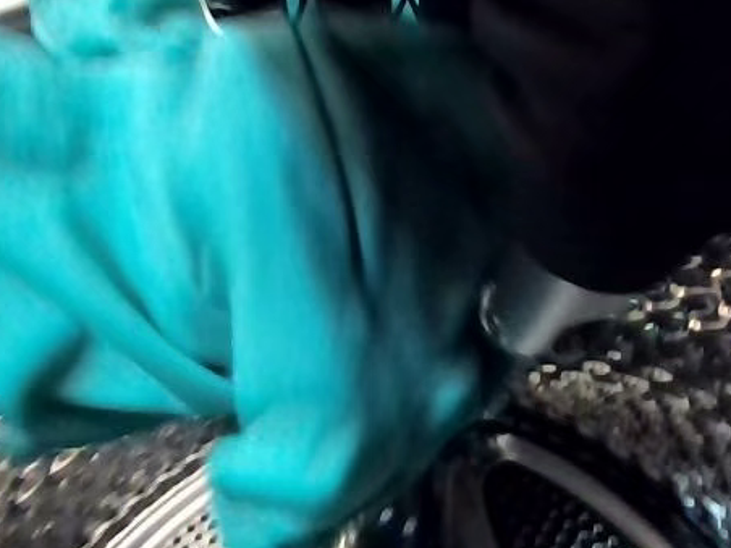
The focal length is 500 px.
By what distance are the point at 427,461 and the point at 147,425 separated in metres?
0.053

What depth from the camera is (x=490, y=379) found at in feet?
0.314

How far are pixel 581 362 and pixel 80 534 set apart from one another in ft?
1.401

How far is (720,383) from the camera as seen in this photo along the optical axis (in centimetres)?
23.6

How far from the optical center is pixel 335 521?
91 mm

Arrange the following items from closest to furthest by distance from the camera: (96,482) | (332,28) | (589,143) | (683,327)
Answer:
(589,143), (332,28), (683,327), (96,482)

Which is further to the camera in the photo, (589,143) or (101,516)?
(101,516)

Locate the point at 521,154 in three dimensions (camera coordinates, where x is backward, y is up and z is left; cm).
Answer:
(-7.2, 1.8, -2.3)

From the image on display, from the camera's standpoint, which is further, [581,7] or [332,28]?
[332,28]

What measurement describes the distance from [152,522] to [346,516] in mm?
457

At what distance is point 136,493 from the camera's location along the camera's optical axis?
1.616ft

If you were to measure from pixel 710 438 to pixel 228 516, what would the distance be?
10.96 inches

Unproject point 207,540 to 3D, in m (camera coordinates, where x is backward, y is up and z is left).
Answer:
(-0.466, -0.231, 0.134)

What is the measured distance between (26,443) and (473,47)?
0.098 m

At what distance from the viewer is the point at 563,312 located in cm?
8.7

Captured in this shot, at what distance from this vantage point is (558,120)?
5.3 cm

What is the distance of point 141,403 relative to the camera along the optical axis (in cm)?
9.4

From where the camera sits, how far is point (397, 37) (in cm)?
7.4

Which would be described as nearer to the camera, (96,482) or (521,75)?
(521,75)

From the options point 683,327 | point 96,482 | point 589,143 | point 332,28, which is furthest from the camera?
point 96,482

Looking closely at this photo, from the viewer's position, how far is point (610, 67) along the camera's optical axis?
5.6cm

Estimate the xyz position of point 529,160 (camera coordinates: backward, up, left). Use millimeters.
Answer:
(-71, 17, -24)

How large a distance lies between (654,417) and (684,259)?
0.285m
